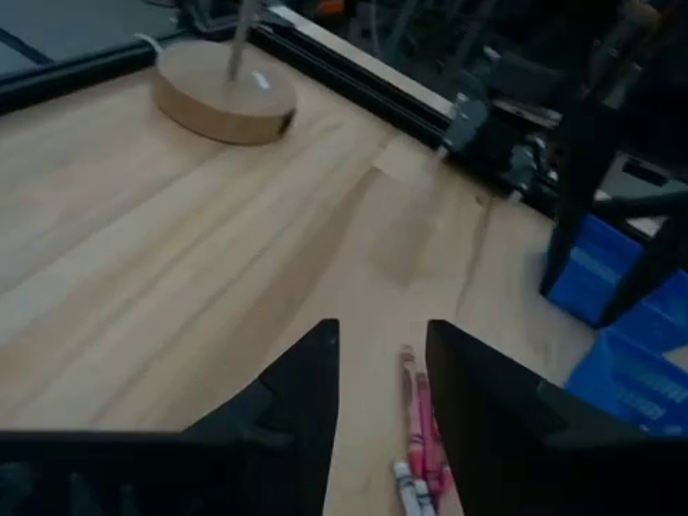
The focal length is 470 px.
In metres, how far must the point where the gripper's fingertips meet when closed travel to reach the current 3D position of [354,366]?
0.22

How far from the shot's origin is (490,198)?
57.1cm

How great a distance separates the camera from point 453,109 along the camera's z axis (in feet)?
2.31

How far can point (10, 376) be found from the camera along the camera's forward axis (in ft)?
0.77

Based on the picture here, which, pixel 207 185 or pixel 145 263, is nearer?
pixel 145 263

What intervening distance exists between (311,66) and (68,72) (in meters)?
0.30

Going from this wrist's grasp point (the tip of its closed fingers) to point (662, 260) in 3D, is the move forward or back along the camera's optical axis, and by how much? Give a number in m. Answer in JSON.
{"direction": "forward", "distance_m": 0.101}

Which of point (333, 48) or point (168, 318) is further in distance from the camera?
point (333, 48)

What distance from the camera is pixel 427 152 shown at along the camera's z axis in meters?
0.59

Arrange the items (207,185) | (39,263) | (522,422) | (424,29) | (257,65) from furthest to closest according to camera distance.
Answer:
(424,29), (257,65), (207,185), (39,263), (522,422)

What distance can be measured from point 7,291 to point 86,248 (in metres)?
0.05

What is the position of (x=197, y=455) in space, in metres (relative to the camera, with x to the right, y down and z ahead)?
(-0.011, 0.015, 0.034)

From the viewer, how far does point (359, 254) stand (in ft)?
1.32

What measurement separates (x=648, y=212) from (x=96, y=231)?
1.927ft

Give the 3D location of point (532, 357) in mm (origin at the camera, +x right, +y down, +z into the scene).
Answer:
(162, 86, 397)

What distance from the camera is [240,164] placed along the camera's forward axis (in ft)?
1.41

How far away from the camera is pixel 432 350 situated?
101 millimetres

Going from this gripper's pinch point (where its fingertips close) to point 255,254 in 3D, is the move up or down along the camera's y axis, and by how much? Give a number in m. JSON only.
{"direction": "up", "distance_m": 0.023}

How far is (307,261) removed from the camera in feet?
1.23

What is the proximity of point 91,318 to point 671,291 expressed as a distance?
547mm

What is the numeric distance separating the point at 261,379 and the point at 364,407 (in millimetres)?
241

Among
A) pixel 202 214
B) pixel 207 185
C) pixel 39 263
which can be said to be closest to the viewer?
pixel 39 263

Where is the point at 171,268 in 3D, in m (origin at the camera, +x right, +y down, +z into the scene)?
(-0.119, 0.007, 0.320)

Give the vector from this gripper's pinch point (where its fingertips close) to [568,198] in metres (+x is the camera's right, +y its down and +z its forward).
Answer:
(0.098, -0.049, 0.115)

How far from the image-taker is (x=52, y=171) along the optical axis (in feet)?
1.11

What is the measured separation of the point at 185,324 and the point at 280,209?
0.15 meters

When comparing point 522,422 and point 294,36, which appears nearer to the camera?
point 522,422
